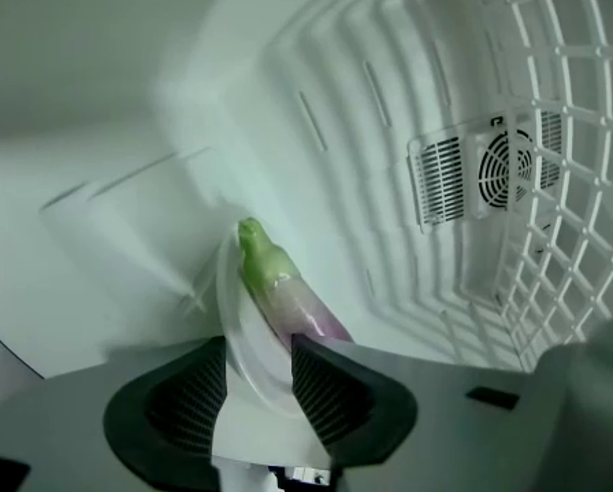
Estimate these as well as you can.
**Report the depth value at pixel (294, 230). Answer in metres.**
about 0.232 metres

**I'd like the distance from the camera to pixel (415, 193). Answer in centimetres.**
about 20.4 centimetres

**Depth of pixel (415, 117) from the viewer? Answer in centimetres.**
about 15.8 centimetres

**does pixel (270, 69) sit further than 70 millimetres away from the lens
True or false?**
true

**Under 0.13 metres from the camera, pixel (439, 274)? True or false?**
false

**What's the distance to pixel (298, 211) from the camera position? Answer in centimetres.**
about 21.9 centimetres

